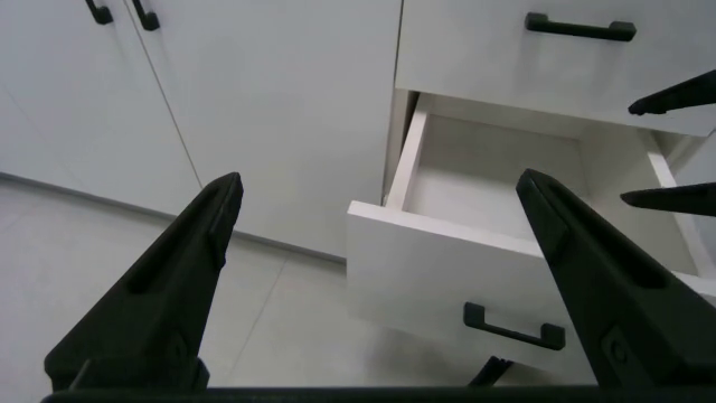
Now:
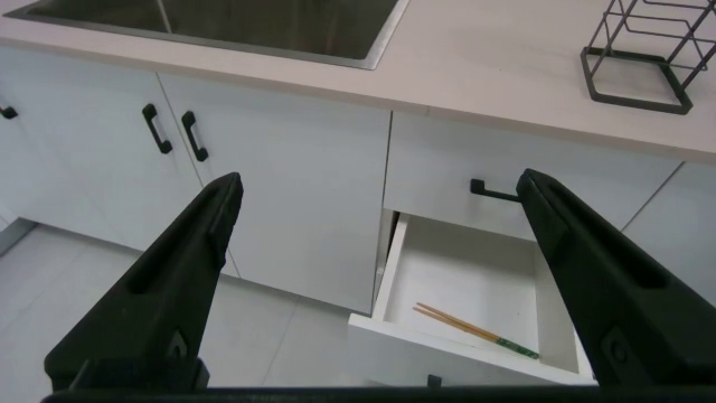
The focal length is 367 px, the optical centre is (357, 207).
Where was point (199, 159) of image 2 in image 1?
[147, 29]
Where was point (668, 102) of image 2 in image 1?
out of view
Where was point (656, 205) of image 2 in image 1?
out of view
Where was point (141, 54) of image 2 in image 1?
out of view
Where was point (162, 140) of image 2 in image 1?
[98, 6]
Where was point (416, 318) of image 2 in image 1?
hidden
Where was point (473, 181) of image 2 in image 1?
[531, 16]
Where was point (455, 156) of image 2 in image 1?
out of view
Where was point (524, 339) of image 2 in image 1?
hidden
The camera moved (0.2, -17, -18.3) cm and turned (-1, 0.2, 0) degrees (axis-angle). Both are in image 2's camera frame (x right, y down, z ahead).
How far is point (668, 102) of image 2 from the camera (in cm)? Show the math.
In image 1: out of view, so can't triangulate
Depth ≈ 49.5 cm
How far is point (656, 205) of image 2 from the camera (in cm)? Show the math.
In image 1: out of view, so can't triangulate
Depth ≈ 51.6 cm
